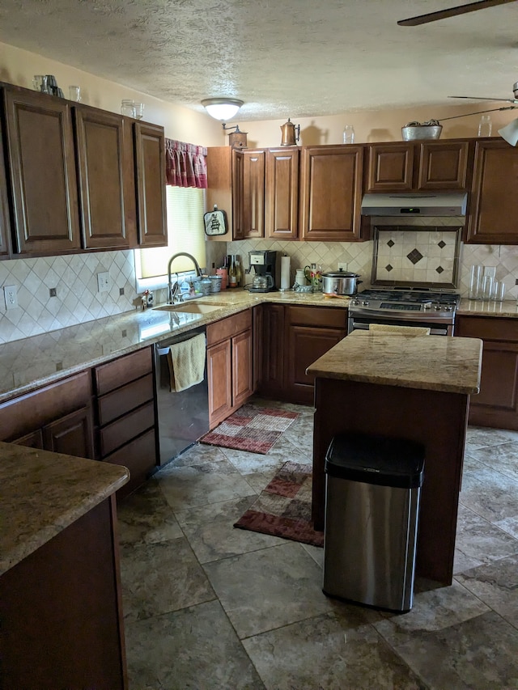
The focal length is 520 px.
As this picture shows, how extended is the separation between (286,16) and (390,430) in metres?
1.96

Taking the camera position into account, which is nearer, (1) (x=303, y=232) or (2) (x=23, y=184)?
(2) (x=23, y=184)

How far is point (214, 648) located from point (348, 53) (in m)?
3.03

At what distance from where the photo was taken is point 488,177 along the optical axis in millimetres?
4078

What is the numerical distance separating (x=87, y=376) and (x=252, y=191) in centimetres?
284

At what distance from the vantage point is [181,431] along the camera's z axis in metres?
3.57

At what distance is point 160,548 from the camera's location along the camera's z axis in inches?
103

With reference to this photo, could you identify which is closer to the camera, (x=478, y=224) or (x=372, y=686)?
(x=372, y=686)

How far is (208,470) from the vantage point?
346cm

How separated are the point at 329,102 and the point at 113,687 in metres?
4.12

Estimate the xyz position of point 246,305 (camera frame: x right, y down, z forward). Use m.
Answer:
(-0.10, -0.33, 4.30)

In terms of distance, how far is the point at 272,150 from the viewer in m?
4.67

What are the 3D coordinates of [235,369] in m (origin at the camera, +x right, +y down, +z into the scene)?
(-0.19, 0.20, 4.29)

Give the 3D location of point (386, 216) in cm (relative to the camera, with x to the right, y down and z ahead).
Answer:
(113, -114, 464)

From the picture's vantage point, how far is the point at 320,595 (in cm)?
230

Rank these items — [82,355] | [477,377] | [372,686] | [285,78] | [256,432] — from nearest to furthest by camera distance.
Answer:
[372,686] → [477,377] → [82,355] → [285,78] → [256,432]

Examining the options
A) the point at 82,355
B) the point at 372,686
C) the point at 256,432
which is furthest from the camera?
the point at 256,432

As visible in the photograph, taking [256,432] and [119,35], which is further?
[256,432]

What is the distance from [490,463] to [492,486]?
1.18ft

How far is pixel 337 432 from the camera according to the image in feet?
8.21

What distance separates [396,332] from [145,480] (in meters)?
1.88

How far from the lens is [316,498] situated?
266cm

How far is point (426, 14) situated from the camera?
7.57ft
